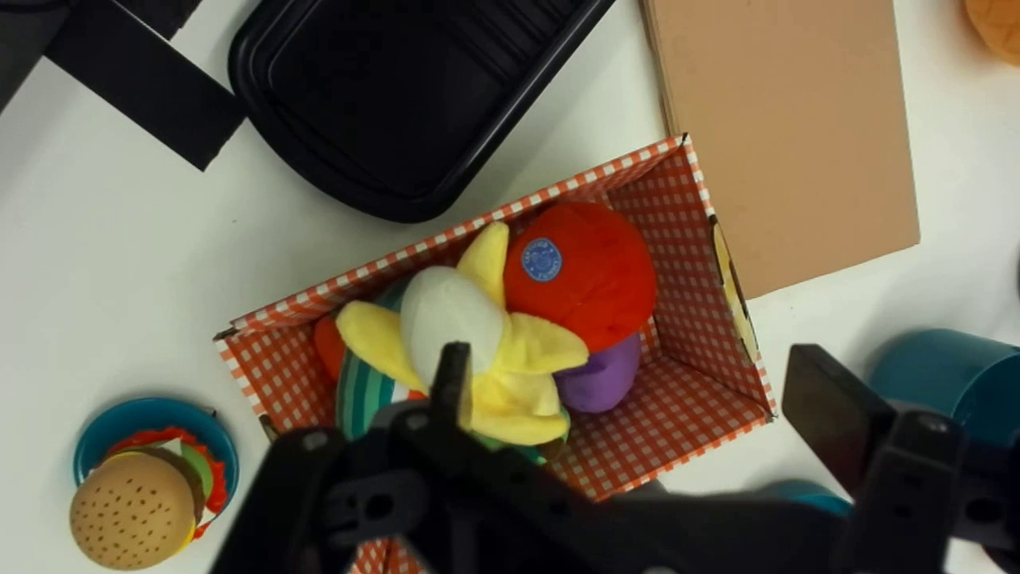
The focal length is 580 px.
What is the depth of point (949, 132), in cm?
44.7
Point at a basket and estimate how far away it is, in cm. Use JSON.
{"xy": [699, 399], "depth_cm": 37.1}
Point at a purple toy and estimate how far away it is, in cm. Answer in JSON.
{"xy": [593, 385], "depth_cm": 35.4}
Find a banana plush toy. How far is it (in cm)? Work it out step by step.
Pixel: (526, 347)
Opposite edges: (418, 273), (532, 445)
Size in the image = √((532 − 418)² + (445 − 273)²) = 206 px
Physical size ≈ 9.8 cm
Distance = focal length × physical size / size in the image = 580 × 9.8 / 206 = 27.6 cm
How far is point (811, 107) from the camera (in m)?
0.41
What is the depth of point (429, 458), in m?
0.10
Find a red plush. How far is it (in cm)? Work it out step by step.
Pixel: (578, 276)
Opposite edges: (516, 237), (653, 308)
Size in the image = √((653 − 516)² + (308 − 237)²) = 154 px
Physical size ≈ 7.8 cm
Distance = focal length × physical size / size in the image = 580 × 7.8 / 154 = 29.4 cm
